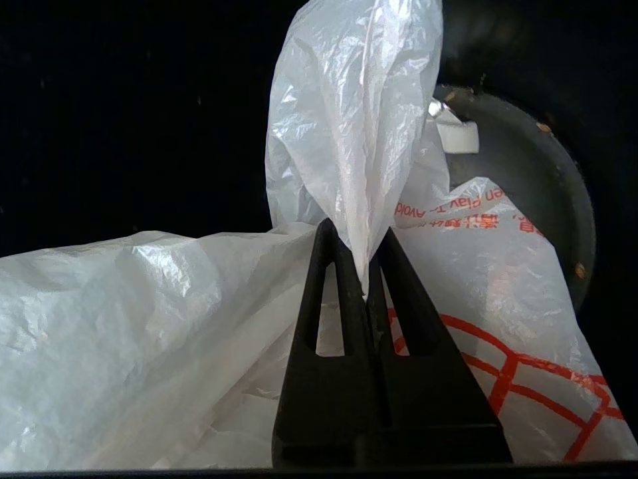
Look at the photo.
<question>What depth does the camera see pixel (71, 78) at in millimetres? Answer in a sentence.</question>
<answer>The camera is 142 millimetres from pixel (71, 78).</answer>
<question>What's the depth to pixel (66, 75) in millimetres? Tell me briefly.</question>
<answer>Roughly 140 millimetres.</answer>
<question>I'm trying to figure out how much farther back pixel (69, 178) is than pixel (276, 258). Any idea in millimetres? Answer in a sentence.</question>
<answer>I'd say 26 millimetres.</answer>
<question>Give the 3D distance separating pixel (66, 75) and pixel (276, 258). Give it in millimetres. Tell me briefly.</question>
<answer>About 90 millimetres, straight-line.</answer>
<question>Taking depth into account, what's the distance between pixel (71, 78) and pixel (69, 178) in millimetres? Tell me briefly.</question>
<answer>roughly 40 millimetres</answer>
